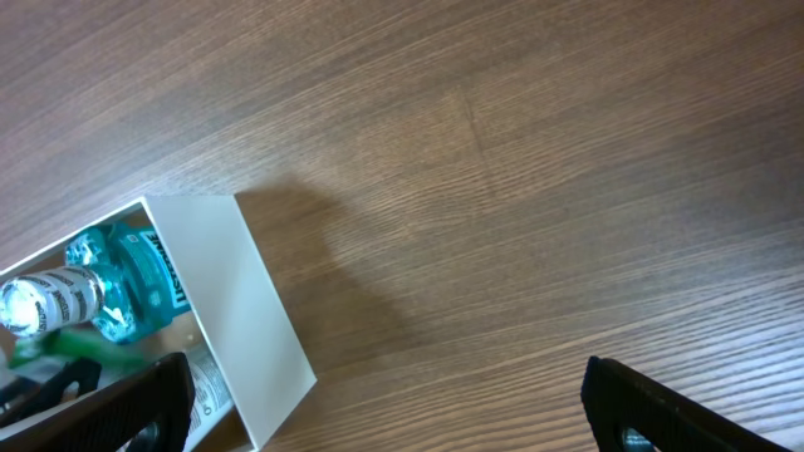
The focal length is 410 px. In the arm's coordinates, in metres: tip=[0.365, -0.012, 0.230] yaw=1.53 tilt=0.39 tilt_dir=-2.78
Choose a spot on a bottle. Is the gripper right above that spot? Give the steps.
Bottle: at (116, 288)
Spot straight below the gripper: (447, 247)
Error right in the picture ≈ -0.185 m
Error up in the picture ≈ -0.013 m
Picture right, in the arm's axes = (cos(yaw), sin(yaw)) = (cos(1.53), sin(1.53)) = (0.041, 0.999)
Picture up, in the arm's axes = (-sin(yaw), cos(yaw)) = (-0.999, 0.041)
Move = error right · picture right + error up · picture up = -0.185 · (0.041, 0.999) + (-0.013) · (-0.999, 0.041) = (0.005, -0.185) m
Target = tip + move = (0.365, -0.012) + (0.005, -0.185) = (0.370, -0.197) m
Length of the move = √(0.005² + (-0.185)²) = 0.185 m
Lined up (within 0.02 m)? 0.185 ≥ 0.02, so no
